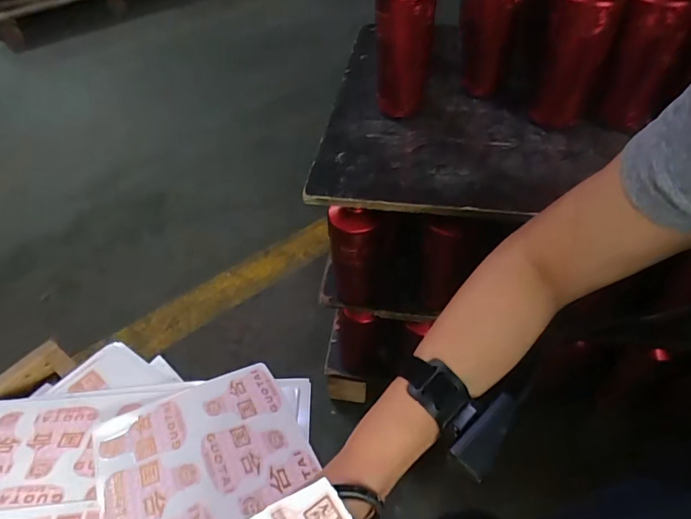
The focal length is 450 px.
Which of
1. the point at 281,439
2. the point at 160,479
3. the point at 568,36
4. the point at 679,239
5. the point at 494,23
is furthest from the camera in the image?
the point at 494,23

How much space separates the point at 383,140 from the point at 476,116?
169 millimetres

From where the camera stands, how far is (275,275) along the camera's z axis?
1.312 metres

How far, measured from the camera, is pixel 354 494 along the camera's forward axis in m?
0.312

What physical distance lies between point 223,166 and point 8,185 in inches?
27.63

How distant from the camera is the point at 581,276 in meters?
0.352

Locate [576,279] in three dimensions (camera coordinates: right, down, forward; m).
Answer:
(0.182, 0.016, 0.354)

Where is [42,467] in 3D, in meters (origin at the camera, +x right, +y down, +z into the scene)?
(-0.305, 0.210, 0.463)

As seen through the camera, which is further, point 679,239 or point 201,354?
point 201,354

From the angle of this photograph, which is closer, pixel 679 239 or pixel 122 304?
pixel 679 239

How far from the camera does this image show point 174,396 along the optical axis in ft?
1.627

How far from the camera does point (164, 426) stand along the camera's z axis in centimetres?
45.9

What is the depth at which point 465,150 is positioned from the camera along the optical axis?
0.668 m

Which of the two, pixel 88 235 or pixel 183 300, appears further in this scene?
pixel 88 235

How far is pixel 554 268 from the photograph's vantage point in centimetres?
35.6

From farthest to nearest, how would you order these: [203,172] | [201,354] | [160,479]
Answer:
1. [203,172]
2. [201,354]
3. [160,479]

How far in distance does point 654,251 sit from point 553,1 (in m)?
0.587

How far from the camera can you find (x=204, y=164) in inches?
53.93

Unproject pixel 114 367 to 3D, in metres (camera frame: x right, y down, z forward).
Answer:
(-0.279, 0.130, 0.551)

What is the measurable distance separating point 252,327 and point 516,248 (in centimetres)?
94.3

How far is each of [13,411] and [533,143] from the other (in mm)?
759

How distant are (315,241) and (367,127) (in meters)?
0.646

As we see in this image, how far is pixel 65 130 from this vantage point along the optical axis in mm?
1726
